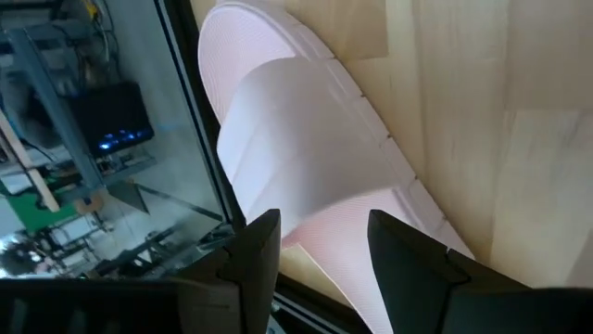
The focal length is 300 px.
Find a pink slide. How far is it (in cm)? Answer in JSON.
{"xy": [313, 161], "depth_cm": 13.1}
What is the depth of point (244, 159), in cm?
15.5
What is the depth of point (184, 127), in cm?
223.6
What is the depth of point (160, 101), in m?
2.312
